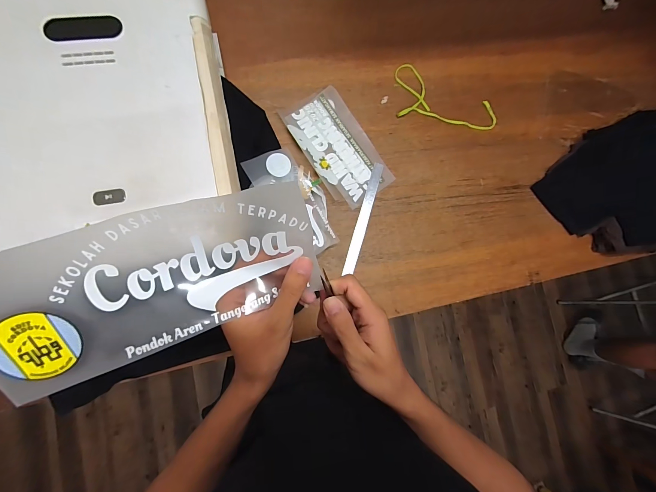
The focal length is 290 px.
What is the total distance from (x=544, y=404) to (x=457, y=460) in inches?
70.91

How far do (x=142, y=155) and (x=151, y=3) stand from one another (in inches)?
10.82

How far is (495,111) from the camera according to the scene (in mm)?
806

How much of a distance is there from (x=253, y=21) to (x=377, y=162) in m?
0.475

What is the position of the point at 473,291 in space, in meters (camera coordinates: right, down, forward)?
(0.371, 0.117, 0.749)

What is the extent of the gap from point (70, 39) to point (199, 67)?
0.221 m

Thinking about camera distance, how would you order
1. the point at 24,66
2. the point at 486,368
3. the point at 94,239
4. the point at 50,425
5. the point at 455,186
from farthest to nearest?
1. the point at 486,368
2. the point at 50,425
3. the point at 455,186
4. the point at 24,66
5. the point at 94,239

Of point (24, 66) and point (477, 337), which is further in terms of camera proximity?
point (477, 337)

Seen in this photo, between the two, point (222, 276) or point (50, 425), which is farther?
point (50, 425)

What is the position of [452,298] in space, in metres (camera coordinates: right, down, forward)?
(0.314, 0.132, 0.736)

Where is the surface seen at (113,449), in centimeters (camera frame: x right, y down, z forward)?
(-91.4, 86.7, 124.8)

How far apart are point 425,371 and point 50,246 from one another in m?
1.623

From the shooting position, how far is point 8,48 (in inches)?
19.31

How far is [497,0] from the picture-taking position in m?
0.859

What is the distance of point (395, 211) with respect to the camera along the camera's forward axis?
0.741 meters

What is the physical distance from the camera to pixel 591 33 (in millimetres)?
892

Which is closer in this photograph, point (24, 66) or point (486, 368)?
point (24, 66)

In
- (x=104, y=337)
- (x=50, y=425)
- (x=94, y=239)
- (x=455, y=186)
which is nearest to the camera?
(x=94, y=239)

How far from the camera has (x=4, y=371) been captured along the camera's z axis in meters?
0.206

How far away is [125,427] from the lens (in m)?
1.275

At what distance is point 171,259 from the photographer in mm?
224

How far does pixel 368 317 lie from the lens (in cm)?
26.8

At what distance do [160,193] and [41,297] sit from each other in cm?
34.1
